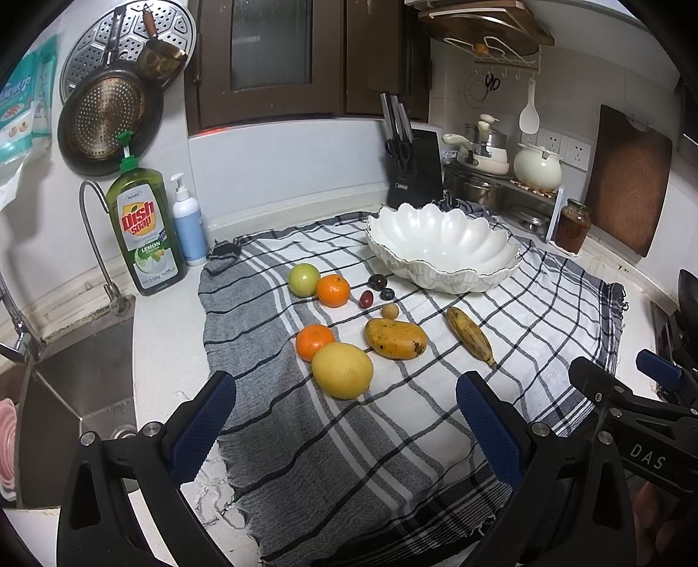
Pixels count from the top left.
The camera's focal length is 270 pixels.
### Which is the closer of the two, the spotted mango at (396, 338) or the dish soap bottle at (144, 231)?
spotted mango

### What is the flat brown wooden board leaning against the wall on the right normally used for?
Cutting food on

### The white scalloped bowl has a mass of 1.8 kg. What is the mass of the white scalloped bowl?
The white scalloped bowl has a mass of 1.8 kg.

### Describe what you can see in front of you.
A kitchen counter covered with a striped cloth holds assorted fruit and a big white scalloped bowl, with a sink and soap bottles to the left and cookware around the walls.

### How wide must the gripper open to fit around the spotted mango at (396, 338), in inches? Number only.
1.8

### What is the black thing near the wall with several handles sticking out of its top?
A knife block

